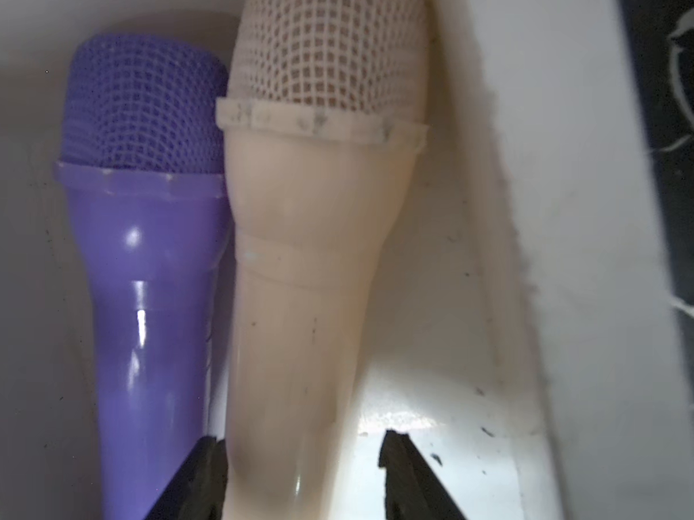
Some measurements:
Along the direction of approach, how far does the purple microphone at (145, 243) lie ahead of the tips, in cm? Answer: Approx. 2.3 cm
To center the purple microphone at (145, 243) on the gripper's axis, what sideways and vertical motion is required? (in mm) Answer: Left by 41 mm / up by 43 mm
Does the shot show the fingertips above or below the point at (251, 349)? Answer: Below
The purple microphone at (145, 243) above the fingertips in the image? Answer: Yes
